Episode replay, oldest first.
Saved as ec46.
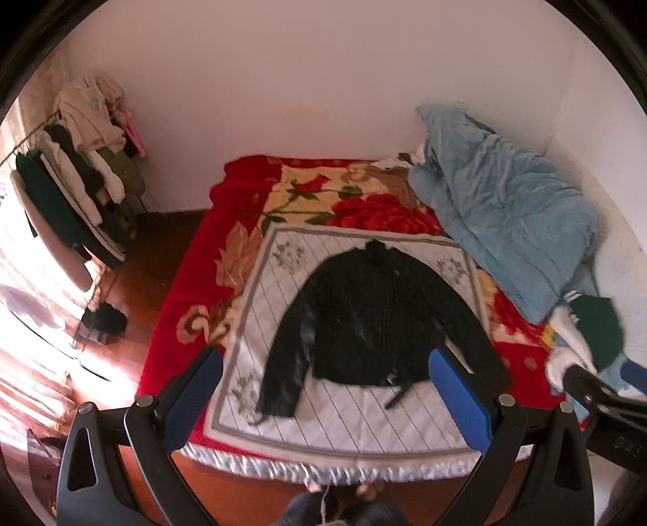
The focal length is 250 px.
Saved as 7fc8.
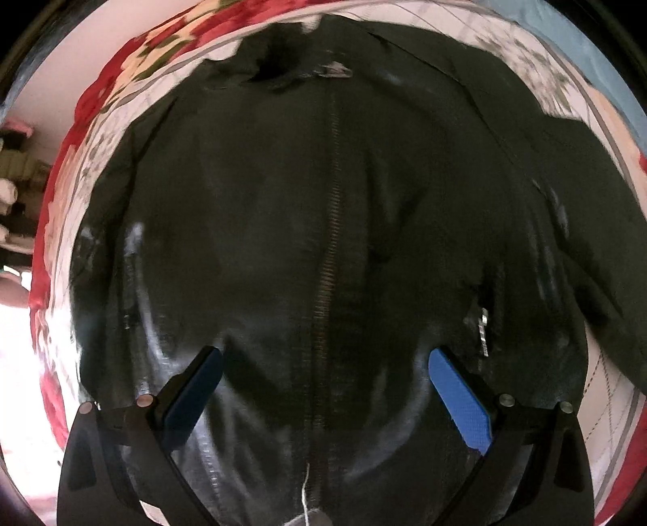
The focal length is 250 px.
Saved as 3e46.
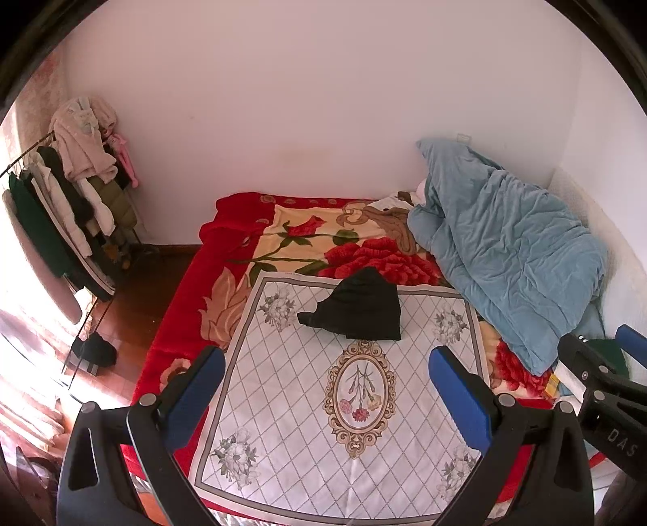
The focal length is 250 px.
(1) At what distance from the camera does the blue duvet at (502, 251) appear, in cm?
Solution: about 75.2 cm
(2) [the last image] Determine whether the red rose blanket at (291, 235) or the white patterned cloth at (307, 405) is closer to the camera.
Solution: the white patterned cloth
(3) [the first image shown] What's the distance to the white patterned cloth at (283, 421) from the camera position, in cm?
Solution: about 56.3 cm
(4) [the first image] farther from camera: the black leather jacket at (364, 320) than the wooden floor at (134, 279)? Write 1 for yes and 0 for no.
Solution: 0
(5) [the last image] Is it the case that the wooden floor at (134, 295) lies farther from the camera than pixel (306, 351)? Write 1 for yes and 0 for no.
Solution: 1
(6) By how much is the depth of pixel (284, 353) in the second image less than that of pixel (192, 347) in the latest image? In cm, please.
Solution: 58.2 cm
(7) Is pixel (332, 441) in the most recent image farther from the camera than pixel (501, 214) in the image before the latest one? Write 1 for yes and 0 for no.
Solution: 1
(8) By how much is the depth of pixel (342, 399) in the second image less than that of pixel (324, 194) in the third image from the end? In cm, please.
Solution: 99.9 cm
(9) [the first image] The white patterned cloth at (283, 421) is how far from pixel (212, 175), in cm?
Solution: about 151.0 cm
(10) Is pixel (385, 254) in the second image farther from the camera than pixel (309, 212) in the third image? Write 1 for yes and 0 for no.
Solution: 0
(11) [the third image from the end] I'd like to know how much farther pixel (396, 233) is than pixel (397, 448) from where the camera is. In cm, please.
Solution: about 46.5 cm
